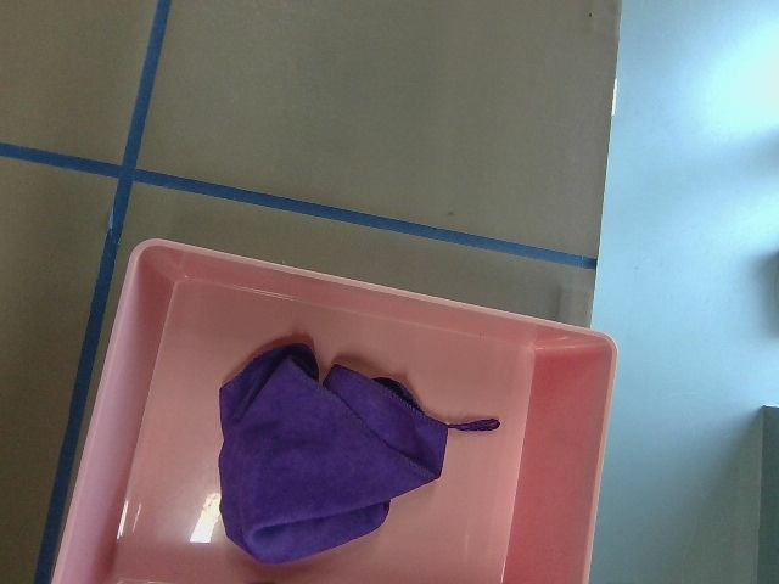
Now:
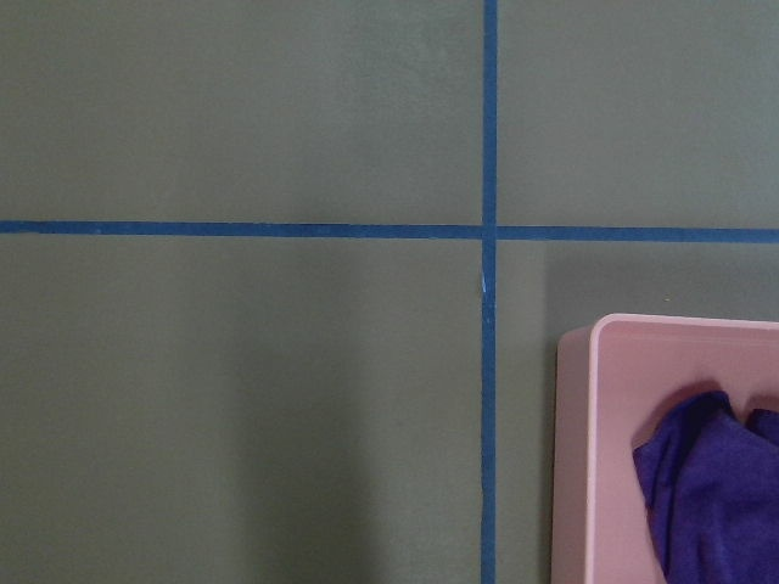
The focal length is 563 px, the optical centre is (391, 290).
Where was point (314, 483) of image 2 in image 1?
out of view
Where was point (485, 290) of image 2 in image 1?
[111, 226]
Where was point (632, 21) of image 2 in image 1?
[297, 18]
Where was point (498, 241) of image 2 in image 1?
[134, 183]
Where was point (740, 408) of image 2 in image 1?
[326, 363]
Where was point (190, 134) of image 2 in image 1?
out of view
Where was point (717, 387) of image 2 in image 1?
[308, 342]
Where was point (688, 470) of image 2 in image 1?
[253, 407]
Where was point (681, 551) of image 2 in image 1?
[231, 479]
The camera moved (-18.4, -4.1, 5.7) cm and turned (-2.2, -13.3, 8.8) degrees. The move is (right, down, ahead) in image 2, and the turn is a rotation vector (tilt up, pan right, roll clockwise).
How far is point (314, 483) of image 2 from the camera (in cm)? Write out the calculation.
Same point in image 1: out of view, so can't triangulate
Depth by eye ≈ 40.4 cm
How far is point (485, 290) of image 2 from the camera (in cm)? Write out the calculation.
Same point in image 1: (111, 226)
Lens distortion: small
With the camera's turn undone = (111, 226) rotated by (2.2, 13.3, -8.8) degrees = (251, 241)
Shift in x = 251 − 485 = -234 px
Pixels from centre = 251 − 391 = -140 px
Depth = (focal length × move right − pixels from centre × move ahead) / shift = (563 × (-18.4) − (-140) × 5.7) / (-234) = (-10359.2 − (-798)) / (-234) = -9561.2 / (-234) = 40.9 cm
